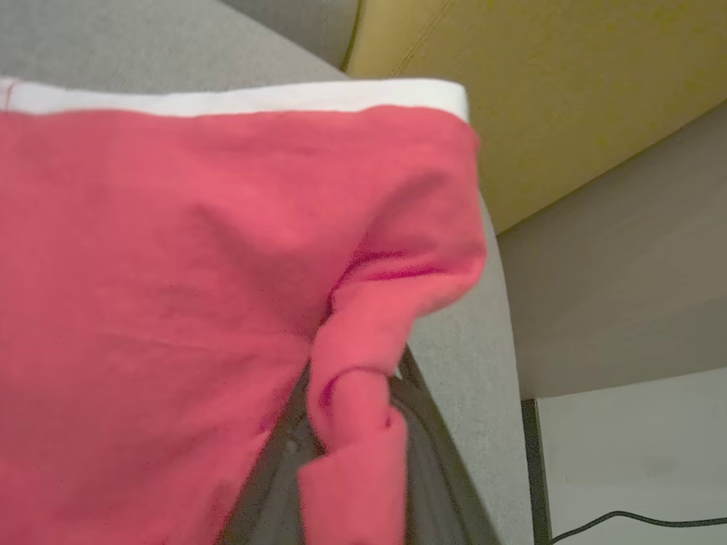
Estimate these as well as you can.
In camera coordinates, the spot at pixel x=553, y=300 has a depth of 48.7 centimeters.
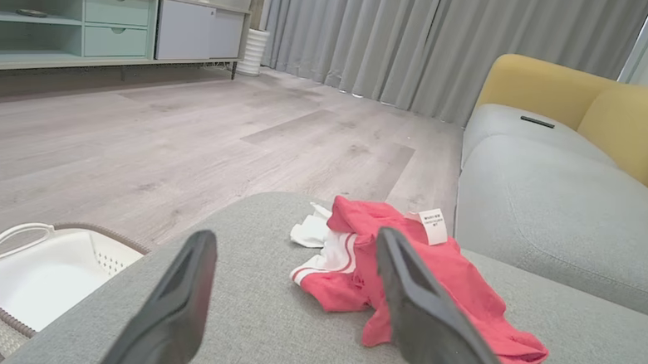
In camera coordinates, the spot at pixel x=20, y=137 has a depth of 131.4 centimeters.
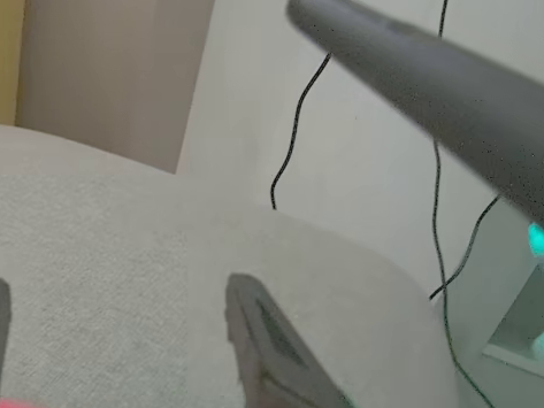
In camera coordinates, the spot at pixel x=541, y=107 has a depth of 12.6 centimeters.
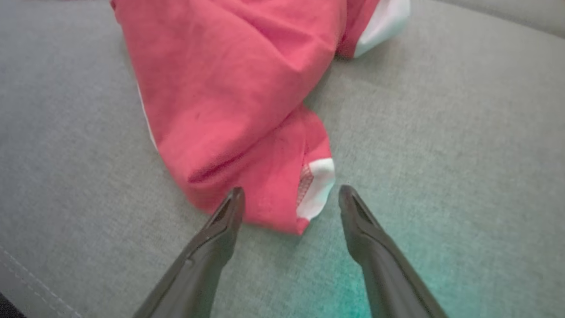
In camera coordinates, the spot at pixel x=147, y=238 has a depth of 11.0 centimeters.
